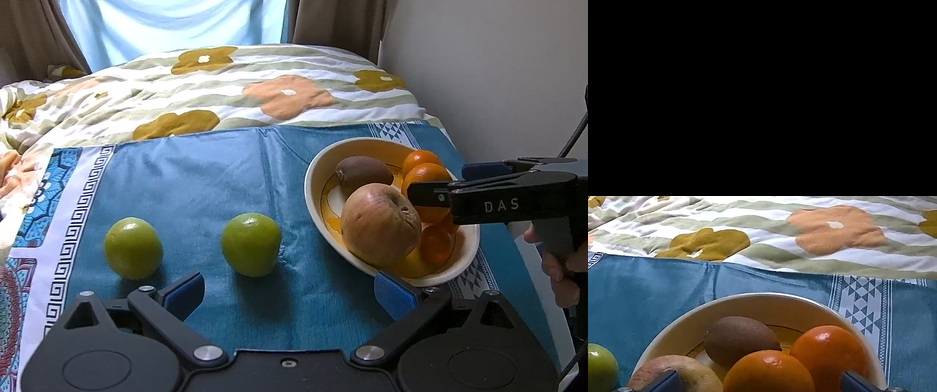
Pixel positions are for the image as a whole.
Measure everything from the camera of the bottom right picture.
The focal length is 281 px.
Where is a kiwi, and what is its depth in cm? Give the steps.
Pixel: (741, 339)
Edge pixels: (705, 351), (768, 327)
Size in the image = √((768 − 705)² + (351 − 327)²) = 67 px
Physical size ≈ 5.9 cm
Depth = focal length × physical size / size in the image = 281 × 5.9 / 67 = 24.7 cm
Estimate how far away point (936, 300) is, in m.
0.272
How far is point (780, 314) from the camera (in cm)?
26.7
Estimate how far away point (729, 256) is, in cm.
74.2
